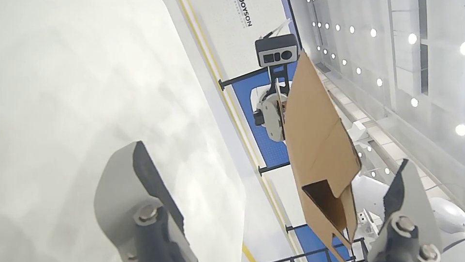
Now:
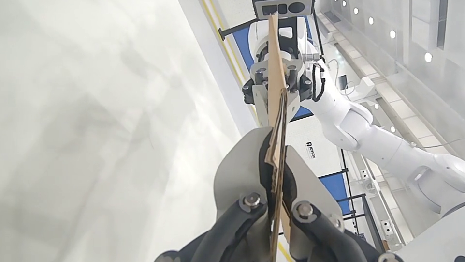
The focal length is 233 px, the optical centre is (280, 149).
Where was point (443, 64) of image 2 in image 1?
[429, 108]
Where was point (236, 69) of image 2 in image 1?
[234, 115]
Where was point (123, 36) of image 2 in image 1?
[151, 102]
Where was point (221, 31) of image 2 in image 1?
[221, 82]
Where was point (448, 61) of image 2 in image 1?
[433, 106]
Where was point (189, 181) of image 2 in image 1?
[198, 226]
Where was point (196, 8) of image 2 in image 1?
[199, 62]
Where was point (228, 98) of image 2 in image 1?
[227, 143]
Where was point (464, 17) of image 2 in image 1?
[444, 66]
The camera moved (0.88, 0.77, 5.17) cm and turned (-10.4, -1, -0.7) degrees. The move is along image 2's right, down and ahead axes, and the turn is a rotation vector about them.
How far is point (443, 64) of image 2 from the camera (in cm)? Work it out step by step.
Match in image 1: (429, 108)
Lens distortion: too large to triangulate
Depth ≈ 451.5 cm
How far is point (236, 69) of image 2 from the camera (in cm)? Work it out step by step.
Match in image 1: (234, 115)
Lens distortion: small
Corrected for the turn = (234, 115) rotated by (10.4, 1, 0.7) degrees = (237, 70)
Disparity in x = 237 - 236 = 1 px, too small to triangulate
Depth ≈ 309.3 cm
